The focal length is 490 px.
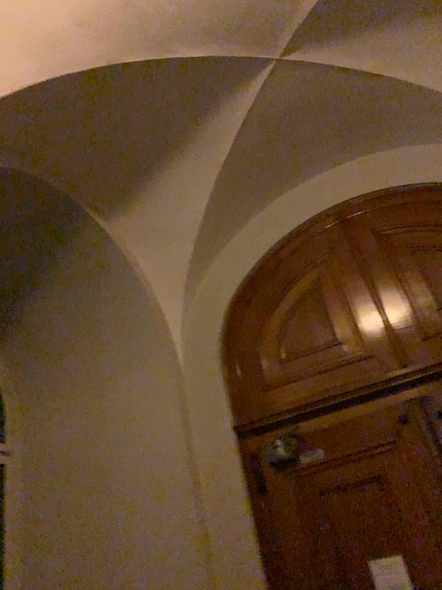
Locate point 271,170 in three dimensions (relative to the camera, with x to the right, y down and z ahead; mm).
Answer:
(435, -994, 4121)

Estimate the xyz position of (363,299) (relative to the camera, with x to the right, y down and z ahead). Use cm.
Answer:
(111, 8, 377)

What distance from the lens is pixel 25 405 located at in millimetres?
4145

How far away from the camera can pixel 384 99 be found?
357 centimetres

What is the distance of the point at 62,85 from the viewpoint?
279cm

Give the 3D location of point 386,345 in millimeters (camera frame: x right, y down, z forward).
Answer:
(1213, 412, 3562)

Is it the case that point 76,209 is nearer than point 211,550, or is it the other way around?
point 211,550

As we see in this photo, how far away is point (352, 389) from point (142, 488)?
169 cm

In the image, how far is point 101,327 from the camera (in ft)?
13.5

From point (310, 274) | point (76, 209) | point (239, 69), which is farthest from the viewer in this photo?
point (310, 274)

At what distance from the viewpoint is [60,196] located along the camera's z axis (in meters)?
3.53

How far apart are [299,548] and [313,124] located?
3029mm

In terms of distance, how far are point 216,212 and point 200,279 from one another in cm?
62

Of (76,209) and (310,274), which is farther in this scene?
(310,274)

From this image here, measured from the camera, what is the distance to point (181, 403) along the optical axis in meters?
3.88

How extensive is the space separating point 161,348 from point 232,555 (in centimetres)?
161

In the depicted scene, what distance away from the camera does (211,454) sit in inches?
147

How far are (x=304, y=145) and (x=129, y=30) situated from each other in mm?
1725

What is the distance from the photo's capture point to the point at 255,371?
391cm

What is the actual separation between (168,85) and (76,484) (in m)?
2.97

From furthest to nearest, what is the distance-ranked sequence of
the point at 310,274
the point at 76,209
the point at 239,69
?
the point at 310,274 > the point at 76,209 > the point at 239,69

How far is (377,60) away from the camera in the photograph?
3.31 metres

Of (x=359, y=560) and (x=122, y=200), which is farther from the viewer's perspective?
(x=122, y=200)
